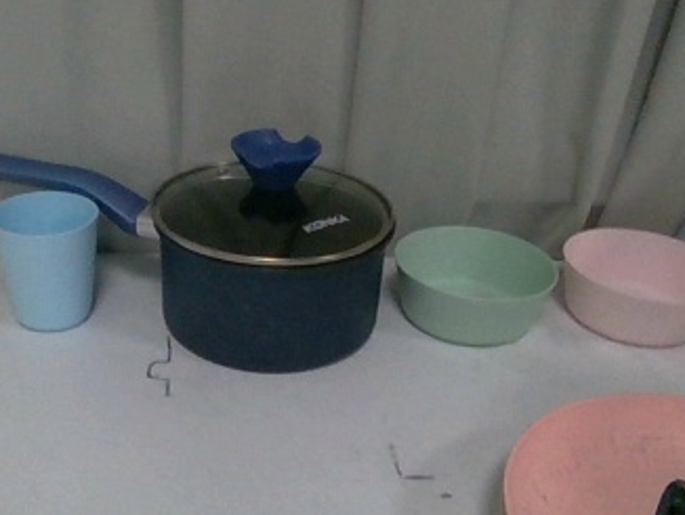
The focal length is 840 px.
What's the camera depth reading for the surface at column 522, row 318 (centimeters)? Digits only.
Answer: 62.0
What's the camera depth reading for the surface at column 36, row 274 (centimeters)? Digits only.
Answer: 55.5
What's the camera depth reading for the surface at column 303, row 423 (centimeters)? Digits only.
Answer: 52.5
What's the camera depth reading for the surface at column 454, row 251 (centimeters)? Digits only.
Answer: 69.7
